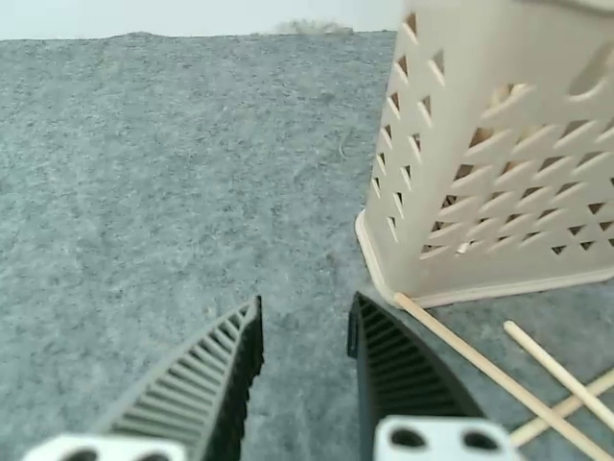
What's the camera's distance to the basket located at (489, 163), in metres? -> About 0.148 m.
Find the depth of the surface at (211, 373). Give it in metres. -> The surface at (211, 373) sits about 0.093 m away.
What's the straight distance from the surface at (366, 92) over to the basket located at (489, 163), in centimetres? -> They're about 19.3 cm apart.
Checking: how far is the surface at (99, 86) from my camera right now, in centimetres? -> It's roughly 33.9 cm from the lens.
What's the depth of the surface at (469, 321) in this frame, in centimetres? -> The surface at (469, 321) sits about 20.9 cm away.
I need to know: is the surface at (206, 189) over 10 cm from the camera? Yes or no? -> Yes.
